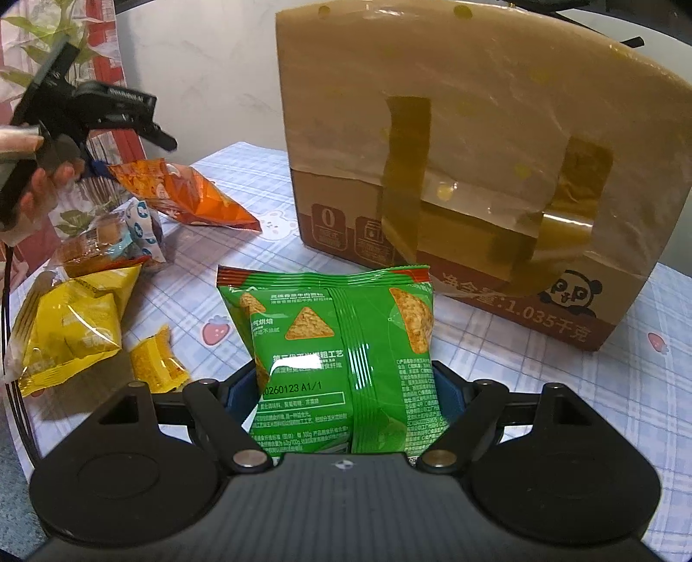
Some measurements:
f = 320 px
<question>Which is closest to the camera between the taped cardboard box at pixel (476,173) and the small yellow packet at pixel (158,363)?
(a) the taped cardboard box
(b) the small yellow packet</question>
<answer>(a)</answer>
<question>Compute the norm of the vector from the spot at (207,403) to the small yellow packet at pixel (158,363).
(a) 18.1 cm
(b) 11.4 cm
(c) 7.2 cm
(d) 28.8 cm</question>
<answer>(a)</answer>
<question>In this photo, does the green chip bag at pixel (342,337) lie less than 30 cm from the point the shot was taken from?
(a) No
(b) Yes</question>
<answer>(b)</answer>
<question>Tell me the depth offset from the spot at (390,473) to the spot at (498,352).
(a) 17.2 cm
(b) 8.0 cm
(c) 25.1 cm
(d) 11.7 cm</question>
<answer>(a)</answer>
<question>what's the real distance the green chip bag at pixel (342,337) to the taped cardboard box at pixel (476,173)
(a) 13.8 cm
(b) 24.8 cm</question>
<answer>(a)</answer>
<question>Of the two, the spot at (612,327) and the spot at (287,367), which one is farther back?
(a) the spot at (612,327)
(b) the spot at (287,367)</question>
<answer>(a)</answer>
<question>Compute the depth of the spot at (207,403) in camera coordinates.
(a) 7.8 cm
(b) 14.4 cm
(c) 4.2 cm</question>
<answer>(a)</answer>
